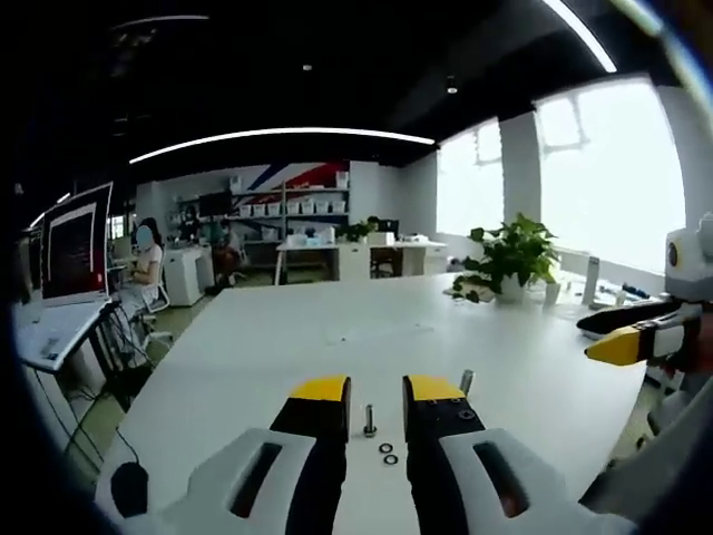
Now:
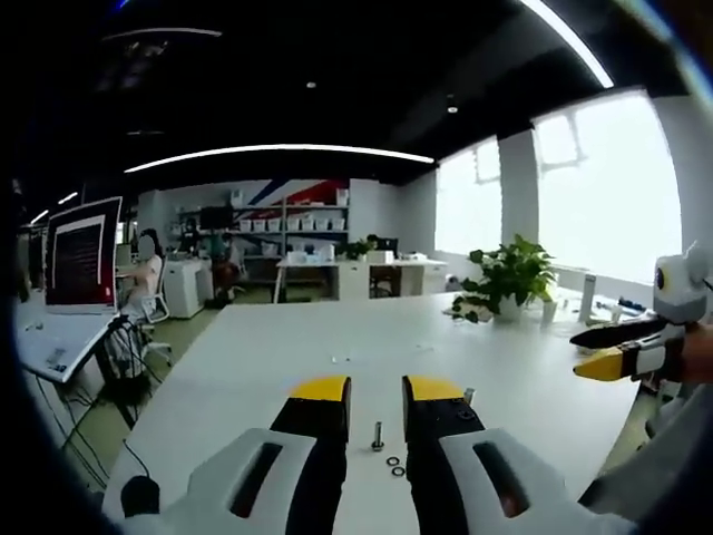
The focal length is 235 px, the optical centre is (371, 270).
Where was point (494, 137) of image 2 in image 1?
[495, 119]
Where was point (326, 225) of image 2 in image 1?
[327, 208]
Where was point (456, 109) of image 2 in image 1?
[455, 90]
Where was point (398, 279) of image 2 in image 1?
[399, 260]
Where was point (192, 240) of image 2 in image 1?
[192, 228]
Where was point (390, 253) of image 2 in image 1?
[391, 235]
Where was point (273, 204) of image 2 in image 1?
[273, 189]
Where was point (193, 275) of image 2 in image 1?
[193, 263]
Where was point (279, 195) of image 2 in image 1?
[278, 179]
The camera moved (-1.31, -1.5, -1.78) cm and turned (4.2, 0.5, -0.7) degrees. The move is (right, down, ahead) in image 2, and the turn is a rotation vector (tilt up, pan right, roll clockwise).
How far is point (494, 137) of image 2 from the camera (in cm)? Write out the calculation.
In image 1: (495, 119)
Lens distortion: too large to triangulate
Depth by eye ~ 264.3 cm
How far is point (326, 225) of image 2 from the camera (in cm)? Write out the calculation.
In image 1: (327, 208)
Lens distortion: small
Without the rotation = (327, 208) rotated by (-4.2, -0.5, 0.7) degrees = (326, 225)
Disparity in x = 326 - 326 = 0 px, too small to triangulate
Depth by eye ~ 463.7 cm
